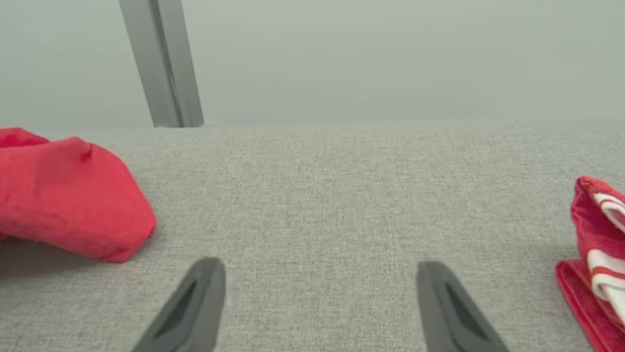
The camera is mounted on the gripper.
Estimate the camera's range to point x=441, y=288. Measure in centimetres. Round it. Reply in plain English.
Answer:
Roughly 9 cm.
I'm wondering how far point x=607, y=265 is from point x=393, y=191. Measure in centimetres. Round it. Reply in plain English.
Answer:
Looks like 13 cm.
What depth would a depth sensor at the camera report for point x=180, y=158 (centimetres)? Round it. Reply in plain English.
Answer:
35 cm.
